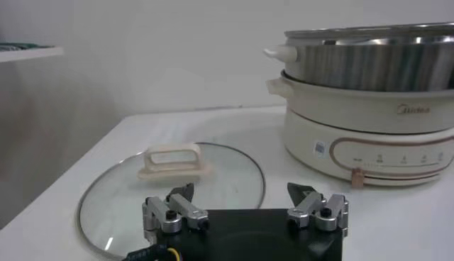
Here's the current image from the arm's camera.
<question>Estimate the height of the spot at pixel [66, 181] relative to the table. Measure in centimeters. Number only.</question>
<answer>0.0</answer>
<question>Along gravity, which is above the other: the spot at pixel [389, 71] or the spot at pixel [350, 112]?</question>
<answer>spot at pixel [389, 71]</answer>
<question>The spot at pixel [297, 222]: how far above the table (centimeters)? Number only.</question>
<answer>13.2</answer>
